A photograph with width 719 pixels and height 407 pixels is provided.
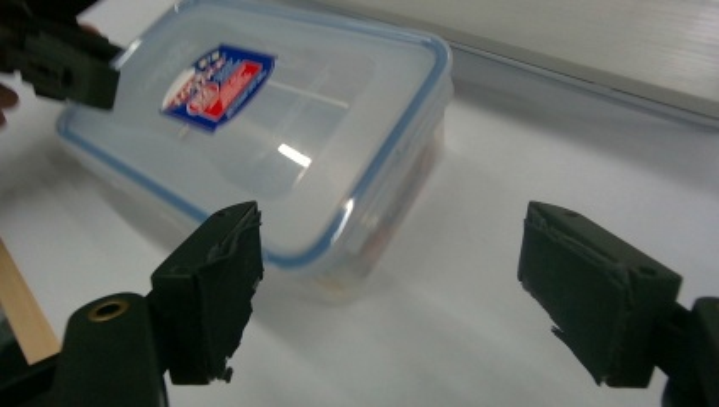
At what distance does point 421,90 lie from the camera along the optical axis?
15.2 cm

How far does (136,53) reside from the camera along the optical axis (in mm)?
209

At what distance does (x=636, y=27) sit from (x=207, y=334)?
26.2 centimetres

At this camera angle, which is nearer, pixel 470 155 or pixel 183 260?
pixel 183 260

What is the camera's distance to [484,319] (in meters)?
0.166

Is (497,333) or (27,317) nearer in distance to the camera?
(497,333)

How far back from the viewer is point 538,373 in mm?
152

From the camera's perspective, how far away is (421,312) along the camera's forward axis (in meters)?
0.174

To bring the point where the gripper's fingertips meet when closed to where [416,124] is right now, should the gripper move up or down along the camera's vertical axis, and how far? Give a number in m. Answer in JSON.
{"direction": "up", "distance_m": 0.038}

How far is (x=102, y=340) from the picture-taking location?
0.057 metres

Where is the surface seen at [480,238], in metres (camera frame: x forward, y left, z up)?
(0.184, -0.061, -0.018)

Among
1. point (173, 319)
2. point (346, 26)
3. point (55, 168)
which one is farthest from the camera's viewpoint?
point (55, 168)

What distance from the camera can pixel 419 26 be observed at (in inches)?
10.23

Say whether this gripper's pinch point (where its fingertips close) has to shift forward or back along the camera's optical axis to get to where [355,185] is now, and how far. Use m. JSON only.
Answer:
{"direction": "forward", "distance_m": 0.025}

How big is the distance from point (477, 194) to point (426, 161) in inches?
1.35

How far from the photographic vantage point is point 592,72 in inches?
7.94

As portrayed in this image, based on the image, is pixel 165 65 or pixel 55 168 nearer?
pixel 165 65

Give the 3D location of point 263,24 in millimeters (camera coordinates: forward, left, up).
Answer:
(195, 51, 95)

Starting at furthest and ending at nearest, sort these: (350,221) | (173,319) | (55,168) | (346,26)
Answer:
(55,168), (346,26), (350,221), (173,319)

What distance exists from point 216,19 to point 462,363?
221 mm

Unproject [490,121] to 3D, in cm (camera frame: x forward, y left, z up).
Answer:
(21.5, -7.7, 4.8)

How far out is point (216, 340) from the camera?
0.069 m

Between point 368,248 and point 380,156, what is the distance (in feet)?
0.219

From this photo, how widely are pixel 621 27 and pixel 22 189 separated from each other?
1.403 ft

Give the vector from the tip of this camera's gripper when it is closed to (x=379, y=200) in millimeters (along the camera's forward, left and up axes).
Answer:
(30, 1, 7)

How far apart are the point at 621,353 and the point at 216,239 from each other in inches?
3.13

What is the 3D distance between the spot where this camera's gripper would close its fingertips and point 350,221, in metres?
0.025
